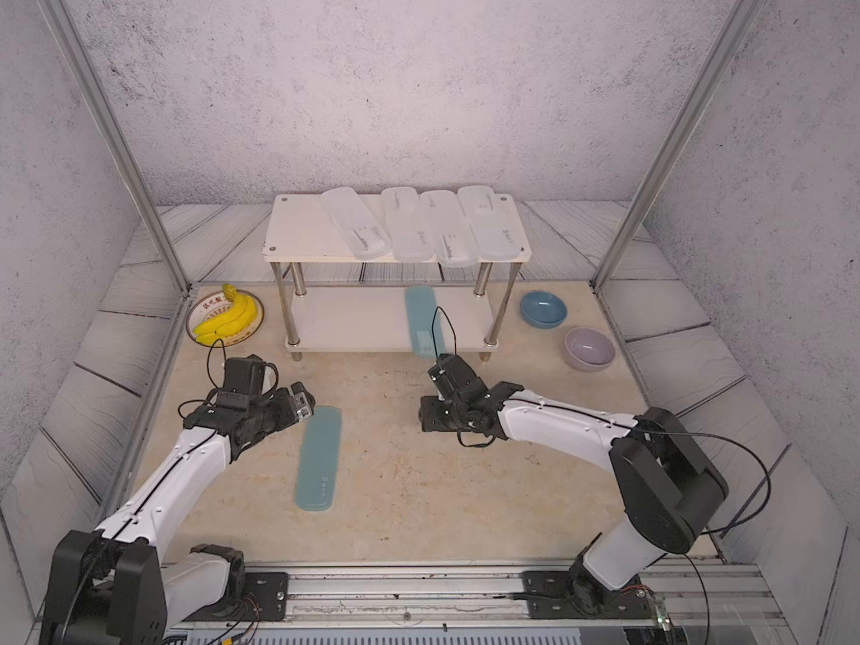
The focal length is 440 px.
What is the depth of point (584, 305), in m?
1.191
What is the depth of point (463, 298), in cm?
113.0
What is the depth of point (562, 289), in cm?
122.8
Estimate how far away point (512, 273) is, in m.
0.845
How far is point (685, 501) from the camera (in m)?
0.460
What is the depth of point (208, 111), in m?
0.912
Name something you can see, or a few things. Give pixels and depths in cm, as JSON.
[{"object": "aluminium base rail", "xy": [329, 598], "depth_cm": 75.9}]
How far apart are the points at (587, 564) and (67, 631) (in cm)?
64.3
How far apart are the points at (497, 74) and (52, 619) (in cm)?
103.6
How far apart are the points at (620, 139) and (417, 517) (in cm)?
90.1
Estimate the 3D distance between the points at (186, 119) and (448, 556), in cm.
100.6
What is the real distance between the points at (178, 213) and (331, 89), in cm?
49.7
